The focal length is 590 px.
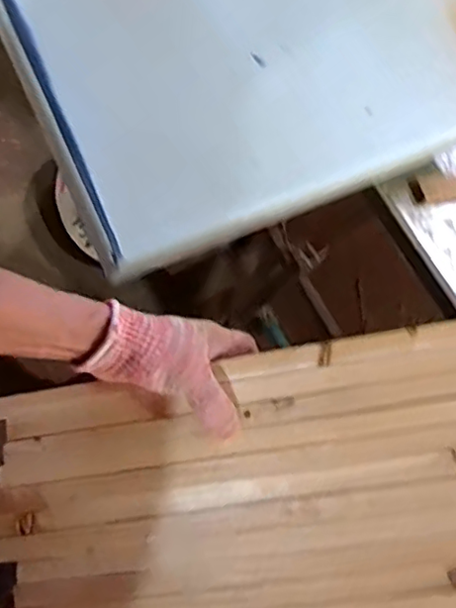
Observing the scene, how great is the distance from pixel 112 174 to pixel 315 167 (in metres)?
0.255

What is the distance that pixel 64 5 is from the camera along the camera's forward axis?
2.274 ft

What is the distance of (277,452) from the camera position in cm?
50.5

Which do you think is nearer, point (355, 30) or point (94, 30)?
point (94, 30)

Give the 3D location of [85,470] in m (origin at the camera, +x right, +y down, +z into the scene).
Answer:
(-0.120, 0.138, 0.529)

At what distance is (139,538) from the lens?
518 mm

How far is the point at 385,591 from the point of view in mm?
482

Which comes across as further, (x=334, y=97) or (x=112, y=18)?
(x=334, y=97)

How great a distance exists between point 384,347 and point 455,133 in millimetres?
465

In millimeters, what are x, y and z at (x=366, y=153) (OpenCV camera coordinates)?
(186, -202, 760)

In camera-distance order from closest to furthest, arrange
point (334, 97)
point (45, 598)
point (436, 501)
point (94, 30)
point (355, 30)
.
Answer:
point (436, 501) < point (45, 598) < point (94, 30) < point (334, 97) < point (355, 30)

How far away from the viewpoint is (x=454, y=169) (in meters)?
1.065

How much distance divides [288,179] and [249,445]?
13.70 inches

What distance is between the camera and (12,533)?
53.4cm

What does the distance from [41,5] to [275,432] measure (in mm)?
570

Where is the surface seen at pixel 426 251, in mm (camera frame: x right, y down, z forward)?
(355, -97, 1032)

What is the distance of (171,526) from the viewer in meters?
0.515

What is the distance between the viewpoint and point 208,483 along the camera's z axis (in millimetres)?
513

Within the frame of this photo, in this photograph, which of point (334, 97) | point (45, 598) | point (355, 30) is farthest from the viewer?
point (355, 30)

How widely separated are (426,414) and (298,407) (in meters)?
0.104

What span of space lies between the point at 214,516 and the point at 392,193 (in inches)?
27.83

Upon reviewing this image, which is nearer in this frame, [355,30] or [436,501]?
[436,501]

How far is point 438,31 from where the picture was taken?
88.5 centimetres
